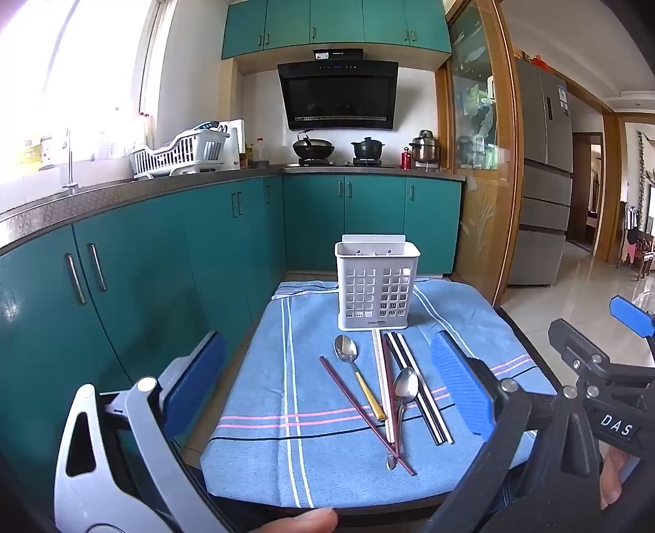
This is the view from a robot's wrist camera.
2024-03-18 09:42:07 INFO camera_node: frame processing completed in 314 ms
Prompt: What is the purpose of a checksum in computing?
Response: A checksum is used to detect errors or changes in stored or transmitted data.

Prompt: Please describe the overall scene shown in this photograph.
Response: The photograph shows a kitchen with teal cabinets, a dark countertop and a black range hood above two pots. In the foreground, a table covered with a blue cloth holds spoons, chopsticks and a pale perforated basket. Parts of grippers with blue pads are visible on both sides of the image.

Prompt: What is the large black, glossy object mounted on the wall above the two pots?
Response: It is a range hood.

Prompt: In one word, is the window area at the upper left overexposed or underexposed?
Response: Overexposed

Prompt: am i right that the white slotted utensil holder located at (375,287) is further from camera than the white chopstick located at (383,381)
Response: Yes.

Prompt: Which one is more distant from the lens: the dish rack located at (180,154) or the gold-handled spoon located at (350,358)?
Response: The dish rack.

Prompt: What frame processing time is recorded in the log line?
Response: The recorded frame processing time is 314 ms.

